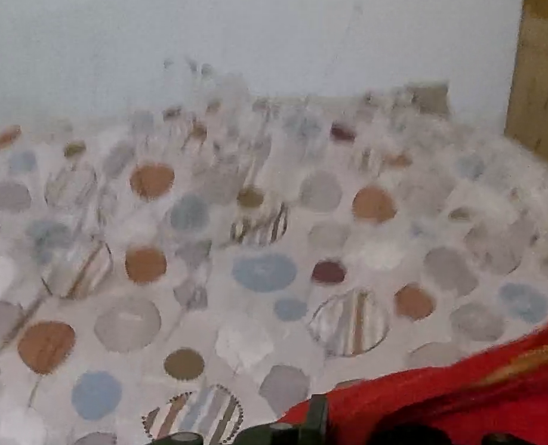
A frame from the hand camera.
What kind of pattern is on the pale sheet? Multicoloured round spots, some striped
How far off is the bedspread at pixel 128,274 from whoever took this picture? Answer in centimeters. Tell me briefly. Somewhere near 46.8 cm.
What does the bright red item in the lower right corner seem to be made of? Fabric
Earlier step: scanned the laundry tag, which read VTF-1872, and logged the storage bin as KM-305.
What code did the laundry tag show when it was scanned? VTF-1872
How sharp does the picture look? It looks soft and somewhat blurry, with smeared detail.
